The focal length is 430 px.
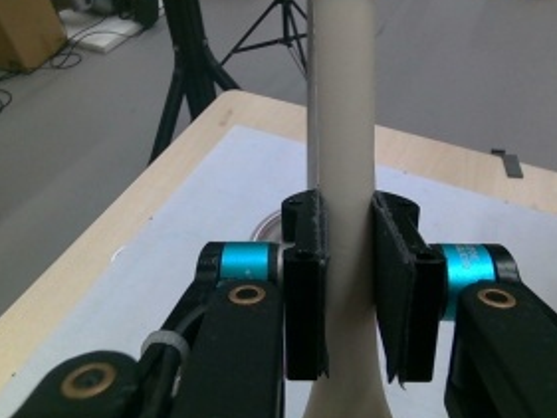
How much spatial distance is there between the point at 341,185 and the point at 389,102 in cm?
171.3

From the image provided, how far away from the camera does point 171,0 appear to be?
48.11 inches

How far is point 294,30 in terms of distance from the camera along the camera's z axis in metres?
1.784

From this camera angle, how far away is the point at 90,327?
42.9 centimetres

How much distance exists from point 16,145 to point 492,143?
1.745m

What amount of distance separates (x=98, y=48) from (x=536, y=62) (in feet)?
6.567

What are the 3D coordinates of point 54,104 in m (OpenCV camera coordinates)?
(-0.910, -0.429, 1.807)

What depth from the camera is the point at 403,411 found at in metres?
0.359

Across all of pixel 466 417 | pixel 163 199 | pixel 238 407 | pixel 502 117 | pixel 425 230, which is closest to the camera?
pixel 238 407

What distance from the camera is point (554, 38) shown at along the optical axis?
196.9 centimetres

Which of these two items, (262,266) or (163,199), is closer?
(262,266)

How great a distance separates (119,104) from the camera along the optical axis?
178.5cm

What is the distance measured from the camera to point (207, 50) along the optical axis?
1387 millimetres

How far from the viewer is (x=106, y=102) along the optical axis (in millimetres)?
1797

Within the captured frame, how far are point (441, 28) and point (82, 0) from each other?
1747mm

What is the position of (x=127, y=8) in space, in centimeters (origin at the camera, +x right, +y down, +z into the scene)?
(-73.7, -98.5, 215.3)

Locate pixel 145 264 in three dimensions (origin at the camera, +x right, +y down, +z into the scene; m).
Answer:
(-0.143, 0.060, 0.475)

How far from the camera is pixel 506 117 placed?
5.243 feet

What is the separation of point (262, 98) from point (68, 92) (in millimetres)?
1473

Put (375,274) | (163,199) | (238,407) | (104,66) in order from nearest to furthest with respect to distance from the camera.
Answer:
1. (238,407)
2. (375,274)
3. (163,199)
4. (104,66)

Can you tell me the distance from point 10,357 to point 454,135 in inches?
59.12

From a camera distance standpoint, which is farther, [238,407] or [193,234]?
[193,234]

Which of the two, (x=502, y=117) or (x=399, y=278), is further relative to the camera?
(x=502, y=117)
